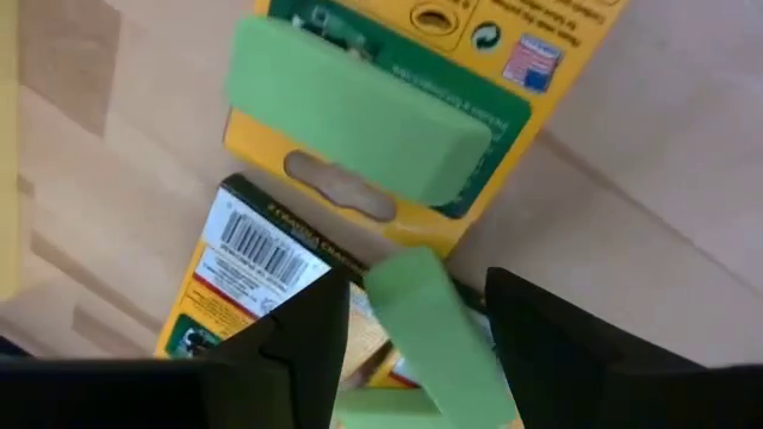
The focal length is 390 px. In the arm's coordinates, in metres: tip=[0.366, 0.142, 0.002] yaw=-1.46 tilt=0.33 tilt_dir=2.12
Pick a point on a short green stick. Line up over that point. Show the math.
Short green stick: pixel (416, 322)
Going straight down, the gripper lands at: (419, 282)
Gap right in the picture ≈ 0.002 m
Gap up in the picture ≈ -0.005 m
Picture right, in the arm's axes = (cos(yaw), sin(yaw)) = (cos(-1.46), sin(-1.46)) = (0.111, -0.994)
Picture up, in the arm's axes = (-sin(yaw), cos(yaw)) = (0.994, 0.111)
Move = gap right × picture right + gap up × picture up = 0.002 × (0.111, -0.994) + (-0.005) × (0.994, 0.111) = (-0.005, -0.003) m
New position = tip + move = (0.366, 0.142) + (-0.005, -0.003) = (0.361, 0.139) m
Length of the move = √((-0.005)² + (-0.003)²) = 0.006 m
Lined up before the move (within 0.02 m)? 0.006 < 0.02, so yes
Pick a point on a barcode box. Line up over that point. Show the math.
Barcode box: pixel (244, 257)
Going straight down, the gripper lands at: (419, 282)
Gap right in the picture ≈ -0.058 m
Gap up in the picture ≈ -0.005 m, ignoring height (the point only appears above the landing spot because of the viewpoint)
Picture right, in the arm's axes = (cos(yaw), sin(yaw)) = (cos(-1.46), sin(-1.46)) = (0.111, -0.994)
Picture up, in the arm's axes = (-sin(yaw), cos(yaw)) = (0.994, 0.111)
Move = gap right × picture right + gap up × picture up = -0.058 × (0.111, -0.994) + (-0.005) × (0.994, 0.111) = (-0.011, 0.057) m
New position = tip + move = (0.366, 0.142) + (-0.011, 0.057) = (0.355, 0.199) m
Length of the move = √((-0.011)² + 0.057²) = 0.058 m
Lined up before the move (within 0.02 m)? 0.058 ≥ 0.02, so no
